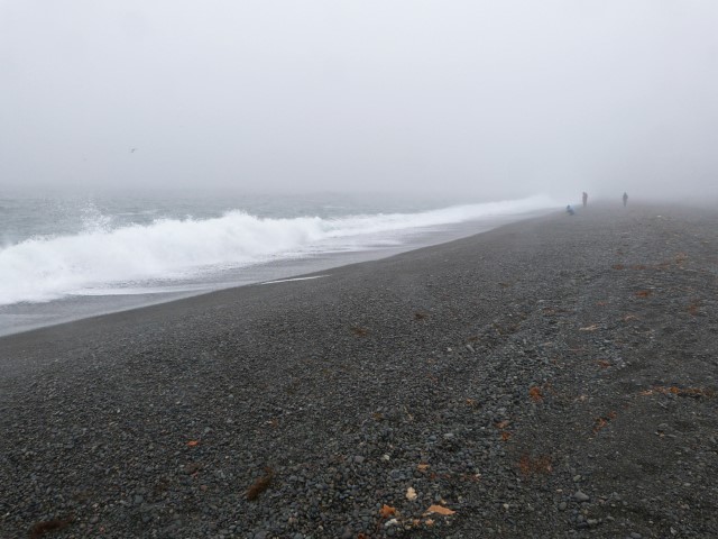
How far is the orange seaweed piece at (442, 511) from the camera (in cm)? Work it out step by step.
Edge pixels: (426, 510), (455, 512)
Real size ≈ 22.7 cm
Size in pixels = sqrt((455 - 426)^2 + (512 - 510)^2) = 29 px
Focal length ≈ 480 px
Distance = focal length * real size / size in pixels = 480 * 22.7 / 29 = 375.7 cm
